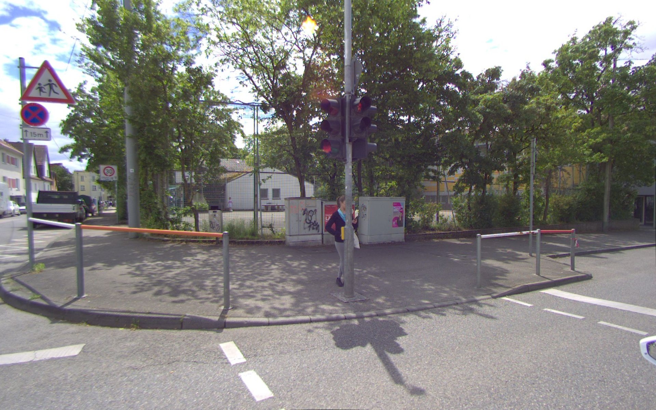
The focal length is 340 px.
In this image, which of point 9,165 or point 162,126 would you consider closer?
point 162,126

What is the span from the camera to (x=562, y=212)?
2035 cm

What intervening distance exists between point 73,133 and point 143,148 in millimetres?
17242

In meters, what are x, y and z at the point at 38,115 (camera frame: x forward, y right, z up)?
(6.15, -5.34, 1.62)

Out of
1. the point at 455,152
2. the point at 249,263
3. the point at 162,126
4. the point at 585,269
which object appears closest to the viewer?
the point at 249,263

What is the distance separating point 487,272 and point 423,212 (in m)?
7.48

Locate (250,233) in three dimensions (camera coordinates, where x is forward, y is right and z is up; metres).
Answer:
(10.22, -2.44, -0.77)

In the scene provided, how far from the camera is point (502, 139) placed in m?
15.6

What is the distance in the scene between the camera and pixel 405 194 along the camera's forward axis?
509 inches

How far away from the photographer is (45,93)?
6.17 metres

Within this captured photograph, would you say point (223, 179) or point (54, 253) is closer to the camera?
point (54, 253)

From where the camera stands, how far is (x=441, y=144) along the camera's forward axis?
1271 centimetres

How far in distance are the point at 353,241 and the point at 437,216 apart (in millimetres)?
10016

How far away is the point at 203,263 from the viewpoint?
6717 mm

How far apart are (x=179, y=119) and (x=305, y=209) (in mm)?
4244

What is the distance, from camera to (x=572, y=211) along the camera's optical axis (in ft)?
70.5

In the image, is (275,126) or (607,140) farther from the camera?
(607,140)

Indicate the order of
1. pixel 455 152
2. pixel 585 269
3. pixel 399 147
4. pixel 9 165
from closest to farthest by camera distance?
pixel 585 269, pixel 399 147, pixel 455 152, pixel 9 165

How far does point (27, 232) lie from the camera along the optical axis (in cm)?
1392

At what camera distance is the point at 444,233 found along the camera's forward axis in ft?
45.8

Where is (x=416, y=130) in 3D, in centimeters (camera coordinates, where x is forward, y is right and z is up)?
(1376, 351, 301)

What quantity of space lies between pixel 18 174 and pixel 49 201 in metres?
44.2

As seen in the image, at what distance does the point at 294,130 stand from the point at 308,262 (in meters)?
4.59
